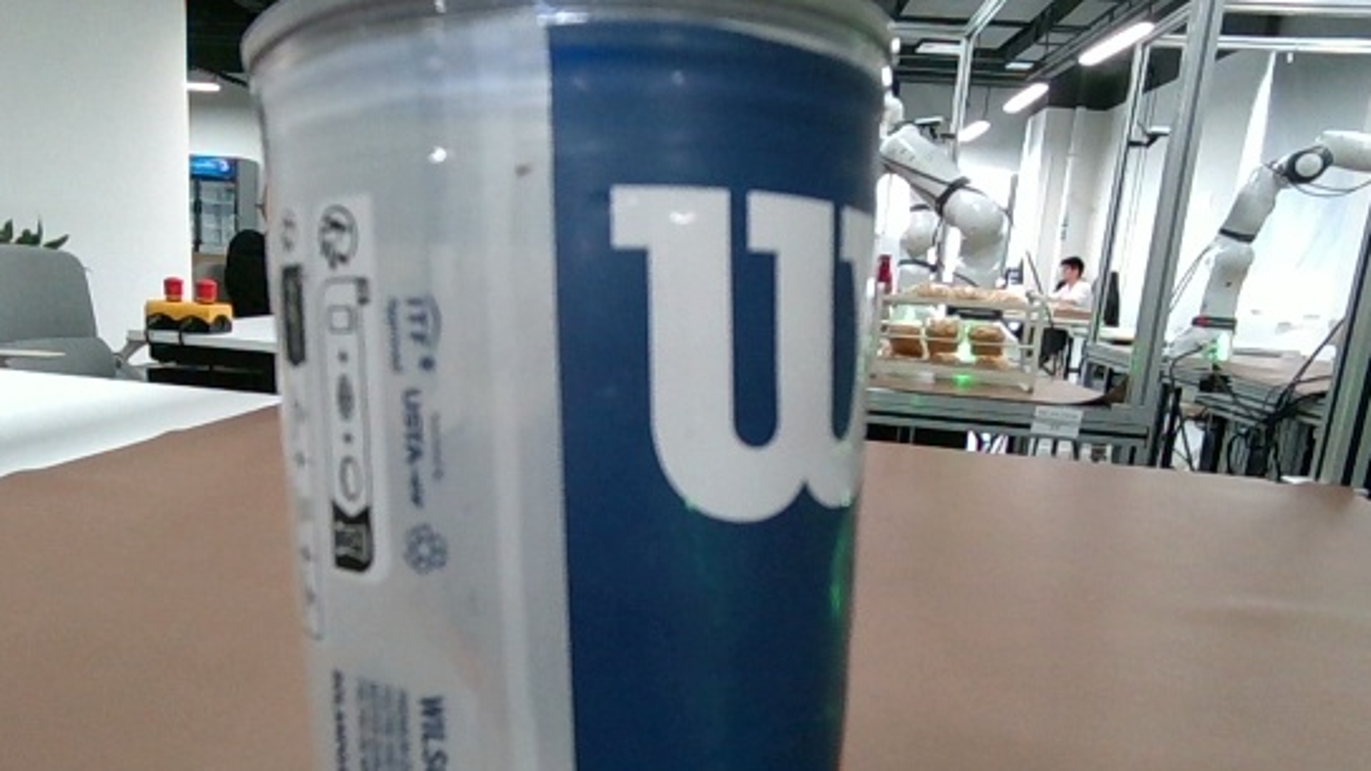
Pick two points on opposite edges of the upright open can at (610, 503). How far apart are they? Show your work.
Actual span ≈ 5.8 cm
Edge pixels: (293, 503), (858, 503)
Span in the image = 858 − 293 = 565 px
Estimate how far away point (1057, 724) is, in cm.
43.5
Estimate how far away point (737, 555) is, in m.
0.093
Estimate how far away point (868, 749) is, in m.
0.403
